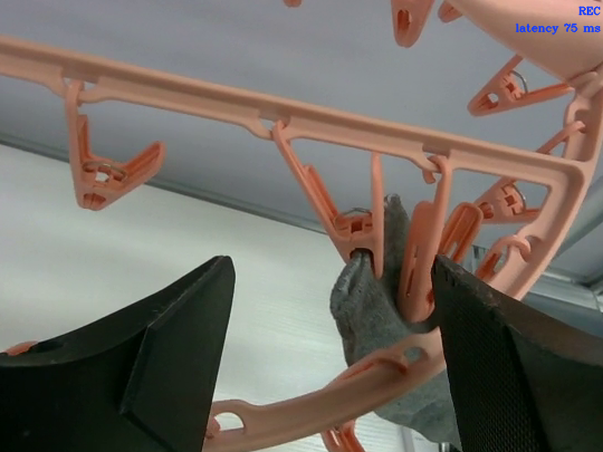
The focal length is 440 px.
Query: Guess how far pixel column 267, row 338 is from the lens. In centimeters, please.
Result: 52.1 cm.
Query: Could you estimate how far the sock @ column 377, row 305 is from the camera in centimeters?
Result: 16.9 cm.
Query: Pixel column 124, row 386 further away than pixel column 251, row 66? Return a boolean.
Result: False
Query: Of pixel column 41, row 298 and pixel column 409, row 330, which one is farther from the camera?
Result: Pixel column 41, row 298.
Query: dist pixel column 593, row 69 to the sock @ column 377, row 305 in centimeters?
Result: 13.2 cm.
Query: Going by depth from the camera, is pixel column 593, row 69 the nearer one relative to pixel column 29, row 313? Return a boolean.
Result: True
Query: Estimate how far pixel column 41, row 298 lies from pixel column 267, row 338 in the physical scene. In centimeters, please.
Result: 24.8 cm.
